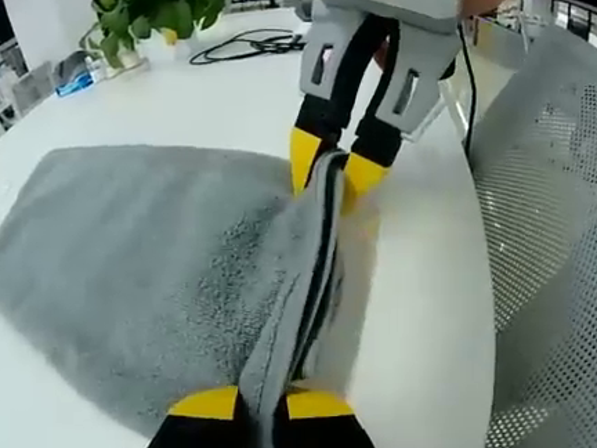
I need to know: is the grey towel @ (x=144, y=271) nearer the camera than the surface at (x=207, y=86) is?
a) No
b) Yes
b) Yes
